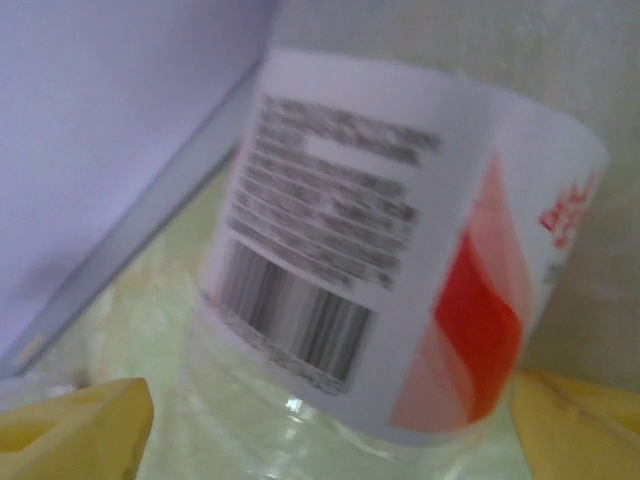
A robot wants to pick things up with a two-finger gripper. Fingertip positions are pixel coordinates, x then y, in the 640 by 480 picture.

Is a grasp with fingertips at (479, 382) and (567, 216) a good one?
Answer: No

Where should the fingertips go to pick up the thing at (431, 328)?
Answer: [[336, 437], [510, 17]]

